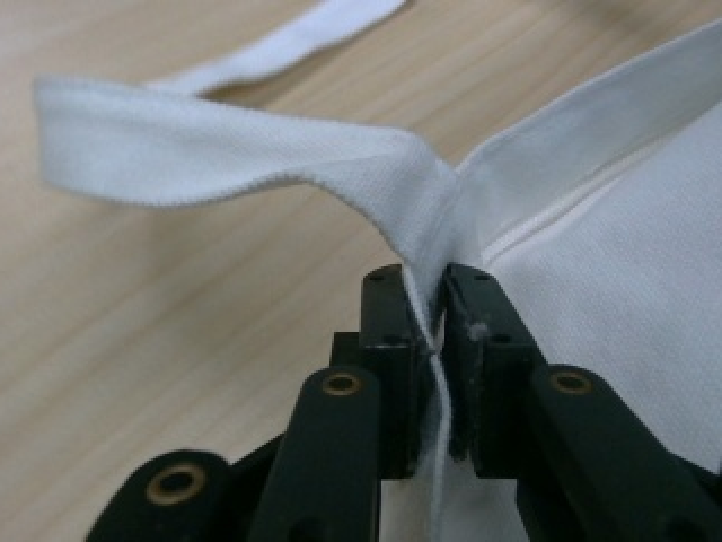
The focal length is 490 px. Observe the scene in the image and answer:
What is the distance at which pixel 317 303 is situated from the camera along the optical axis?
0.161 m

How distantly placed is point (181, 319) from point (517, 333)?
0.359ft

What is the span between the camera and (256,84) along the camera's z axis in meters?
0.199

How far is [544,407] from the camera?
0.065 meters

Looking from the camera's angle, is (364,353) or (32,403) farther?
(32,403)

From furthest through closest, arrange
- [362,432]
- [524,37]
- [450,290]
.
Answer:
[524,37] → [450,290] → [362,432]

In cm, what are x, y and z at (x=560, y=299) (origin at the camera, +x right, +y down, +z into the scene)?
(6.7, 0.9, 16.0)

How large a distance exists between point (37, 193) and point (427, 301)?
0.147 meters

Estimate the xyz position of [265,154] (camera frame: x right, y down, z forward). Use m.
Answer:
(-0.018, -0.023, 0.096)

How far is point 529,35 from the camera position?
0.219m

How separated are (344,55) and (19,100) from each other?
12.7 cm

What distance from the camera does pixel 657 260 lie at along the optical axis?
162 mm

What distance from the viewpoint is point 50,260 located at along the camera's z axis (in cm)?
16.2

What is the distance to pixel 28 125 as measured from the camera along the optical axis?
0.187 meters

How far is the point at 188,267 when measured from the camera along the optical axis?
0.533 feet

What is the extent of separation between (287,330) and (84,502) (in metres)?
0.069

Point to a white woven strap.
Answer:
[235, 152]

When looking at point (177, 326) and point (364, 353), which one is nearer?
point (364, 353)
